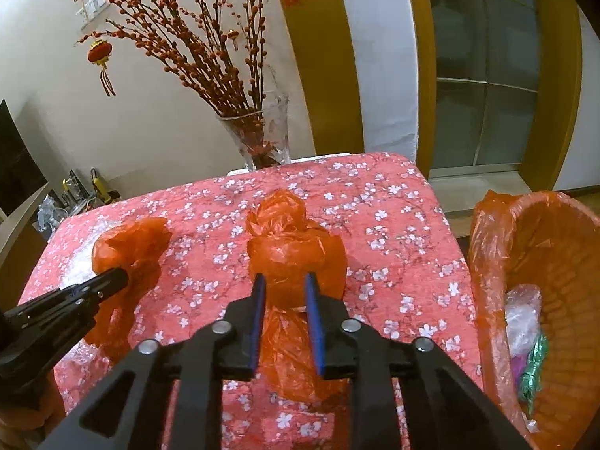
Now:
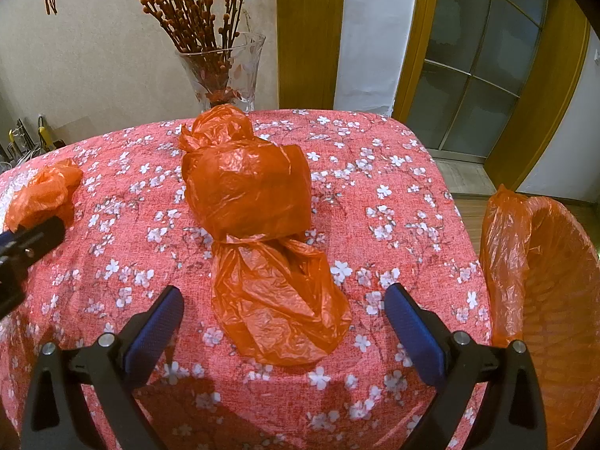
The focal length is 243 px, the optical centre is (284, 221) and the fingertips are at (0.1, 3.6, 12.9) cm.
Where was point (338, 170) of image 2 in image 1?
[346, 204]
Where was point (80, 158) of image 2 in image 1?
[149, 208]
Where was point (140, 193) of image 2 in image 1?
[205, 232]
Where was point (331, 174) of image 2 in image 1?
[341, 208]
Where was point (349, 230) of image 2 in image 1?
[352, 246]
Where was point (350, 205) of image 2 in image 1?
[354, 228]
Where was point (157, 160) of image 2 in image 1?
[215, 208]
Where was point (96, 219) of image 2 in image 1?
[172, 251]
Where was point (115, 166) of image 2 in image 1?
[182, 214]
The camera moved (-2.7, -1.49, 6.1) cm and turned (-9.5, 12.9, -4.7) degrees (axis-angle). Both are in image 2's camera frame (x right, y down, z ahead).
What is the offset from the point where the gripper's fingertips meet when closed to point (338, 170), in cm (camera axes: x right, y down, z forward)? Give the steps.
In image 1: (346, 204)
Lens distortion: small
Corrected for the turn = (346, 204) rotated by (9.5, -12.9, 4.7) degrees = (294, 167)
Shift in x = 294 - 338 = -44 px
Pixels from centre = 294 - 284 = 10 px
Depth = (focal length × move right - pixels from centre × move ahead) / shift = (243 × (-2.7) - 10 × 6.1) / (-44) = (-656.1 - 61) / (-44) = -717.1 / (-44) = 16.3 cm
Right of the camera = (x - centre x) × depth / focal length = (338 - 284) × 16.3 / 243 = 3.6 cm
Down from the camera = (y - centre y) × depth / focal length = (170 - 221) × 16.3 / 243 = -3.4 cm
From the fingertips = (right, down, depth) - fingertips = (3.6, -3.4, 16.3) - (0.1, 3.6, 12.9) = (3.5, -7.0, 3.4) cm
If I closed now, would that point be between the fingertips? no
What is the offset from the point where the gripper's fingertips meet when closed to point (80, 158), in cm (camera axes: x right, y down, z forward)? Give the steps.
In image 1: (149, 208)
Lens distortion: too large to triangulate
Estimated depth ≈ 18.6 cm
Right of the camera ≈ -22.0 cm
Down from the camera ≈ -6.8 cm
From the fingertips = (right, down, depth) - fingertips = (-22.0, -6.8, 18.6) - (0.1, 3.6, 12.9) = (-22.1, -10.4, 5.7) cm
If I closed now, would that point be between the fingertips? no
